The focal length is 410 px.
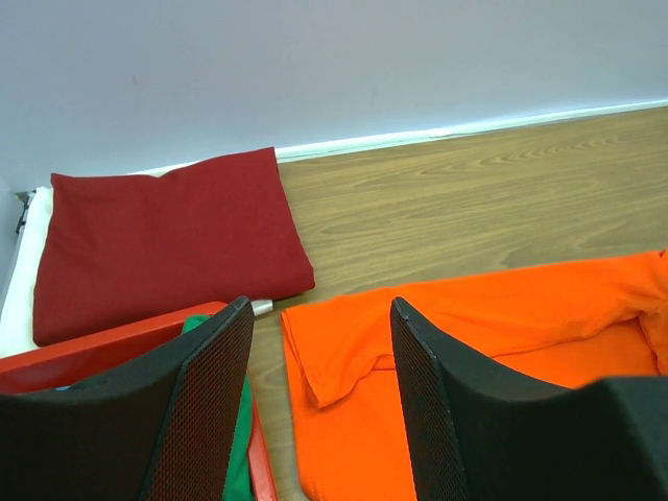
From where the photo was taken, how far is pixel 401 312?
129 mm

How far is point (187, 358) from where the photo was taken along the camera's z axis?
0.090 metres

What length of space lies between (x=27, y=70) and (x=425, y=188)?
493 mm

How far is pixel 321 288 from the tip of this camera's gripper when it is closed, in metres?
0.312

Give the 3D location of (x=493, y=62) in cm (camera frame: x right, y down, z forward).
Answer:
(22.4, -27.7, 58.0)

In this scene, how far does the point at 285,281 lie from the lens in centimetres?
42.0

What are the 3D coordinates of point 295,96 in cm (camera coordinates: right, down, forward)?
(-5.5, -21.5, 55.2)

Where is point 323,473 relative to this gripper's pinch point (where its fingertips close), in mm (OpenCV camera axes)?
(-5, 166, 195)

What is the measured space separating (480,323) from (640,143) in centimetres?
44.9

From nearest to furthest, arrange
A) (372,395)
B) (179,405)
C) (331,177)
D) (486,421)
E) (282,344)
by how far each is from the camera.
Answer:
1. (486,421)
2. (179,405)
3. (372,395)
4. (282,344)
5. (331,177)

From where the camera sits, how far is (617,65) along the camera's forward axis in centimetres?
63.4

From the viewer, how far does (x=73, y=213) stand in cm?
45.0

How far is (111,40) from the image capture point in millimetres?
447

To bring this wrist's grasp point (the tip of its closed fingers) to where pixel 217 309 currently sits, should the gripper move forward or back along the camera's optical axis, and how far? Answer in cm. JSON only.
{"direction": "forward", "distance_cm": 20.2}

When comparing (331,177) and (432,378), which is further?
(331,177)

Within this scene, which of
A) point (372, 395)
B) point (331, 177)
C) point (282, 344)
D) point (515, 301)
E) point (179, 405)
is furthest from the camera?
point (331, 177)

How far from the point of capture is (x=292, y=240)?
0.451 meters

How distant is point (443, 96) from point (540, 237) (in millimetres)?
254

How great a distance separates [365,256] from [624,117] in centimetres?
52.9

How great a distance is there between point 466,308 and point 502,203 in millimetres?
185

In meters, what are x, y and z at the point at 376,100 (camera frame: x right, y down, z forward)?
(0.057, -0.222, 0.586)

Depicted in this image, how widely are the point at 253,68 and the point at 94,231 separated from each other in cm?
27.1

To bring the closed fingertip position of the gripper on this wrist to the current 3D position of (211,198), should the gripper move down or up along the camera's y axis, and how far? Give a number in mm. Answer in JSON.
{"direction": "up", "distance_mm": 86}

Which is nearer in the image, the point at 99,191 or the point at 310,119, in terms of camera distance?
the point at 99,191

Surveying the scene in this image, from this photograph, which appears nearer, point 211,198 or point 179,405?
point 179,405

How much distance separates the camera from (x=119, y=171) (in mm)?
575

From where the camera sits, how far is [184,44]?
468 mm
